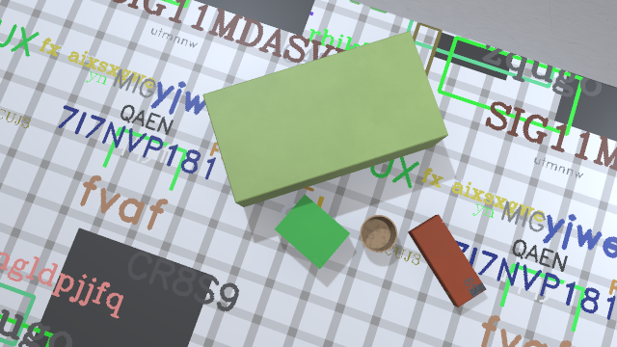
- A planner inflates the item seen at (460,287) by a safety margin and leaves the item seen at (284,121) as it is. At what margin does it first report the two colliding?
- approx. 59 mm
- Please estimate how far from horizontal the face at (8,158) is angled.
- approx. 0°
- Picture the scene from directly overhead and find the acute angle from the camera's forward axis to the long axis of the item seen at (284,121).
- approx. 70°
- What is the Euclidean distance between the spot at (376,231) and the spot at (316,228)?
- approx. 59 mm
